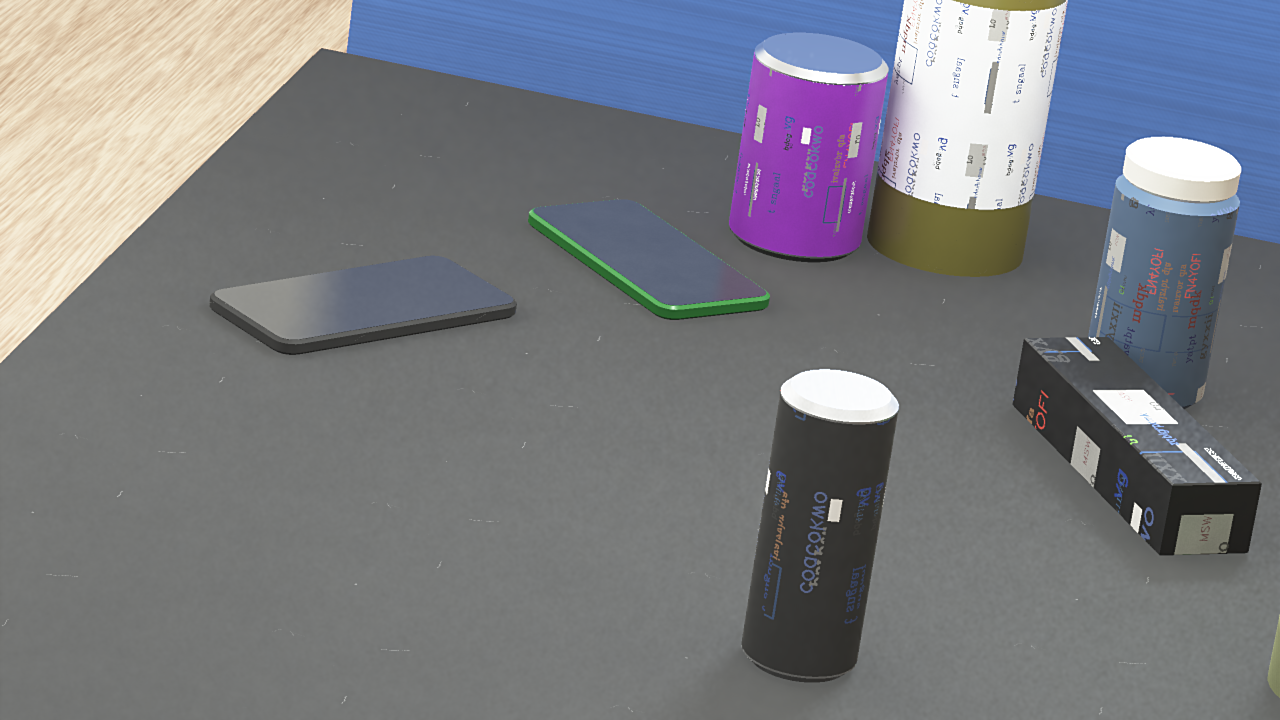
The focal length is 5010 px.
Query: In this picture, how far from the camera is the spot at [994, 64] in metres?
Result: 2.71 meters.
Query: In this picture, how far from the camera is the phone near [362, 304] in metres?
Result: 2.58 meters.
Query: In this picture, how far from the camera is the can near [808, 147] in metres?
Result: 2.72 meters.
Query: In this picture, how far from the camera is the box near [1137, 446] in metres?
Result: 2.46 meters.
